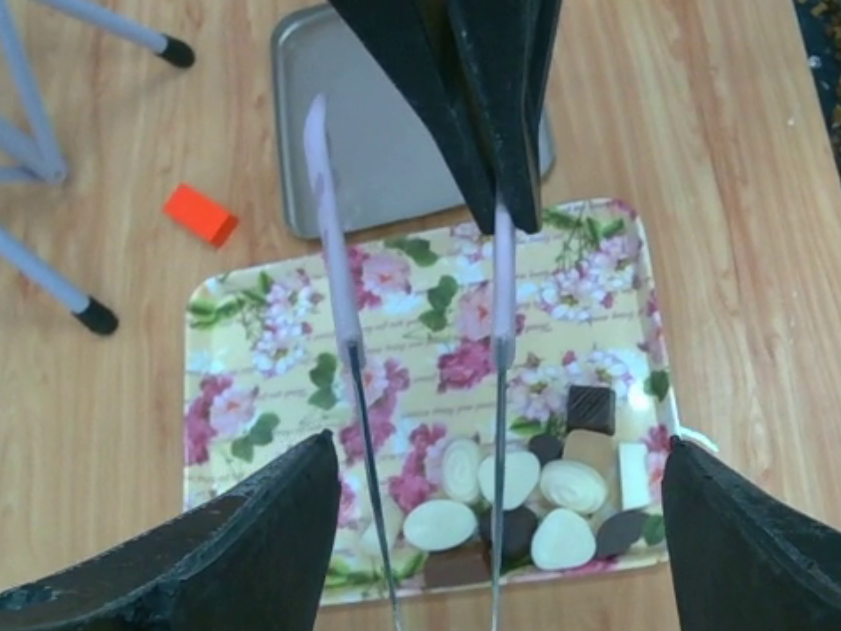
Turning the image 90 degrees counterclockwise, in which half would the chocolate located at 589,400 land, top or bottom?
top

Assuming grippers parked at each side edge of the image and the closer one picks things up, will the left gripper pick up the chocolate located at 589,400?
no

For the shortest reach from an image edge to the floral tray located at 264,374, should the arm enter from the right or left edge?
left

